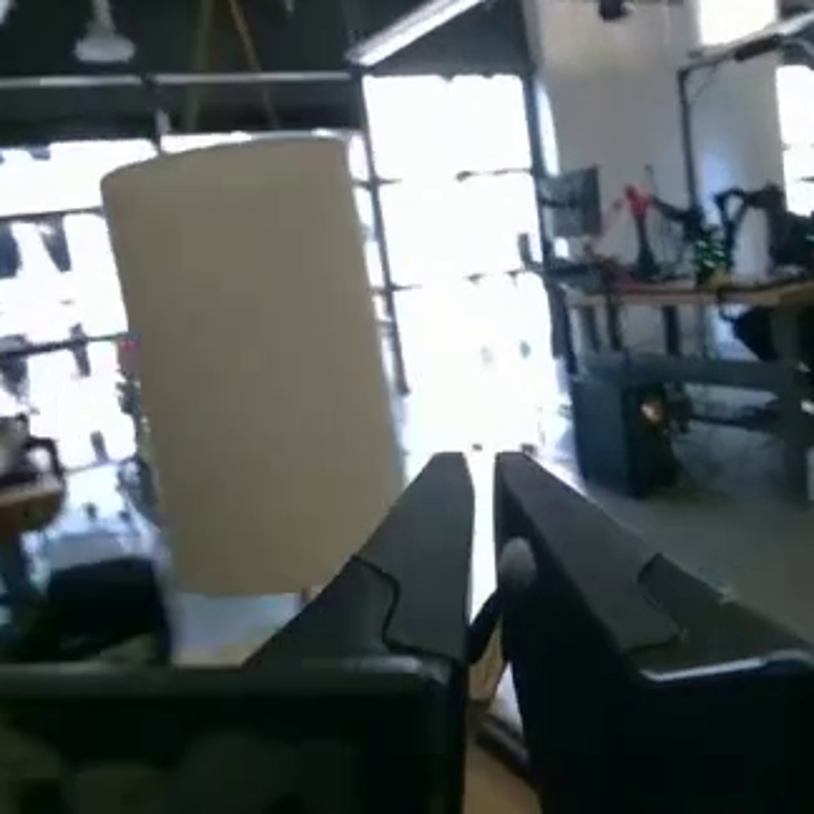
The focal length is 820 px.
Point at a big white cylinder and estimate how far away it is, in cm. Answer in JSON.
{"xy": [234, 224], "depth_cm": 43.2}
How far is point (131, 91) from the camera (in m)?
4.276
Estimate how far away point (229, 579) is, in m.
0.449
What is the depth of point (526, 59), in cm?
493.4
